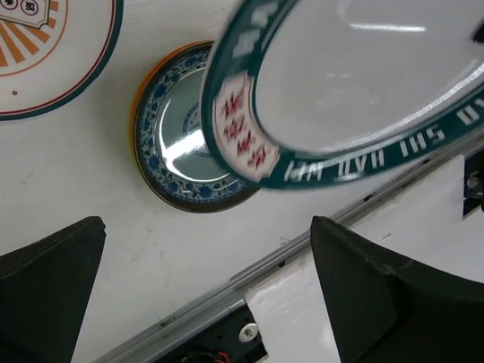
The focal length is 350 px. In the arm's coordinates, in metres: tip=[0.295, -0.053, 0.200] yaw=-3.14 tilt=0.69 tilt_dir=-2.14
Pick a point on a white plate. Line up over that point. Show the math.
White plate: at (342, 69)
Spot straight below the gripper: (133, 151)
Gap right in the image ≈ 0.068 m
Gap up in the image ≈ 0.062 m
Image right, in the arm's axes = (cos(yaw), sin(yaw)) = (cos(-3.14), sin(-3.14)) = (-1.000, -0.002)
Image up, in the arm's axes = (-sin(yaw), cos(yaw)) = (0.002, -1.000)
Move = gap right · image right + gap up · image up = 0.068 · (-1.000, -0.002) + 0.062 · (0.002, -1.000) = (-0.068, -0.062) m
Goal = tip + move = (0.295, -0.053) + (-0.068, -0.062) = (0.227, -0.115) m
Distance to move = √((-0.068)² + (-0.062)²) = 0.092 m
Already lined up (within 0.02 m)? 0.092 ≥ 0.02, so no
